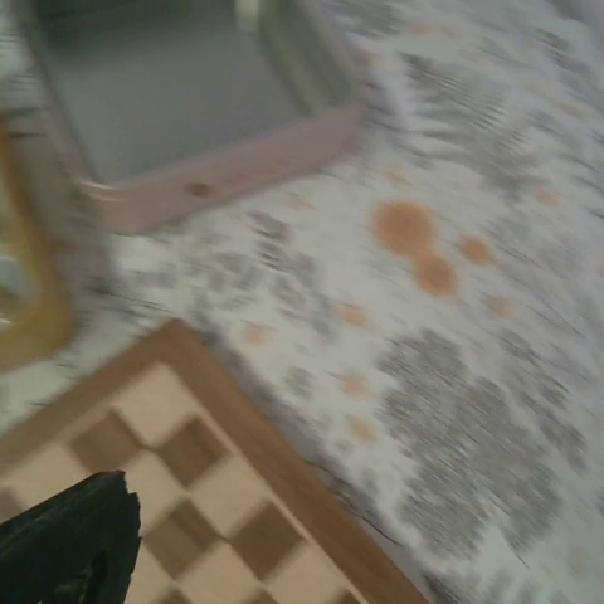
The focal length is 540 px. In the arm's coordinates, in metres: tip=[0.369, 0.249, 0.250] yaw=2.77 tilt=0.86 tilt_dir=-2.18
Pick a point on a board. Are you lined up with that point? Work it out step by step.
Board: at (254, 540)
Spot straight below the gripper: (297, 516)
Offset right in the picture ≈ -0.022 m
Offset up in the picture ≈ -0.013 m
Picture right, in the arm's axes = (cos(yaw), sin(yaw)) = (cos(2.77), sin(2.77)) = (-0.932, 0.363)
Picture up, in the arm's axes = (-sin(yaw), cos(yaw)) = (-0.363, -0.932)
Move = offset right × picture right + offset up × picture up = -0.022 × (-0.932, 0.363) + (-0.013) × (-0.363, -0.932) = (0.025, 0.004) m
New position = tip + move = (0.369, 0.249) + (0.025, 0.004) = (0.394, 0.253) m
Length of the move = √(0.025² + 0.004²) = 0.025 m
Lined up (within 0.02 m)? 0.025 ≥ 0.02, so no
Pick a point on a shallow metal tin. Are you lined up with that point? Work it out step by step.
Shallow metal tin: at (203, 88)
Spot straight below the gripper: (297, 516)
Offset right in the picture ≈ -0.087 m
Offset up in the picture ≈ 0.291 m
Picture right, in the arm's axes = (cos(yaw), sin(yaw)) = (cos(2.77), sin(2.77)) = (-0.932, 0.363)
Picture up, in the arm's axes = (-sin(yaw), cos(yaw)) = (-0.363, -0.932)
Move = offset right × picture right + offset up × picture up = -0.087 × (-0.932, 0.363) + 0.291 × (-0.363, -0.932) = (-0.025, -0.303) m
New position = tip + move = (0.369, 0.249) + (-0.025, -0.303) = (0.344, -0.054) m
Length of the move = √((-0.025)² + (-0.303)²) = 0.304 m
Lined up (within 0.02 m)? 0.304 ≥ 0.02, so no
